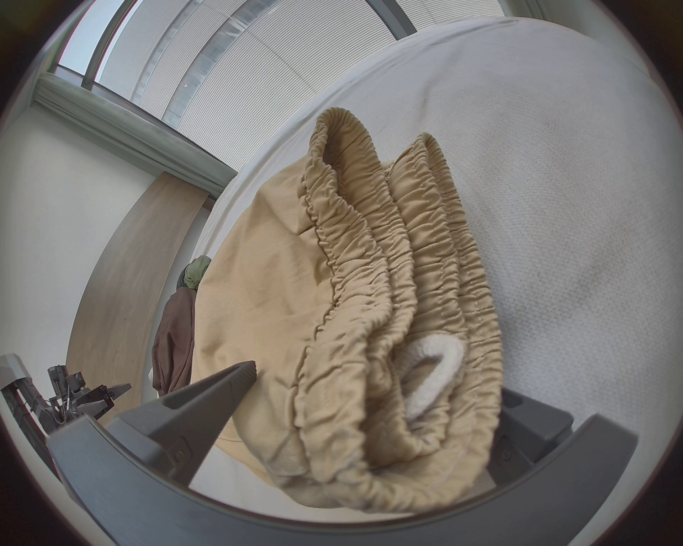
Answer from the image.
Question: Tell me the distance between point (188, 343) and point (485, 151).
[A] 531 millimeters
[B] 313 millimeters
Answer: A

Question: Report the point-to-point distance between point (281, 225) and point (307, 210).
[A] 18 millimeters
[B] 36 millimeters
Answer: B

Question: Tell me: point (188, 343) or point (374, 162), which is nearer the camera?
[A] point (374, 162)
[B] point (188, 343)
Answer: A

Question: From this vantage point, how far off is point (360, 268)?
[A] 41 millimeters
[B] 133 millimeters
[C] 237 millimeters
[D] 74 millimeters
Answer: D

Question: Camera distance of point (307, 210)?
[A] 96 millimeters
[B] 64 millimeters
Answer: A

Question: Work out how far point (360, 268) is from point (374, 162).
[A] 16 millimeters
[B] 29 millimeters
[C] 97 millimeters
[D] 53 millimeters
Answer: D

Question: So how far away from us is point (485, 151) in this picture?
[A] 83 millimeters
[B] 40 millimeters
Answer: A

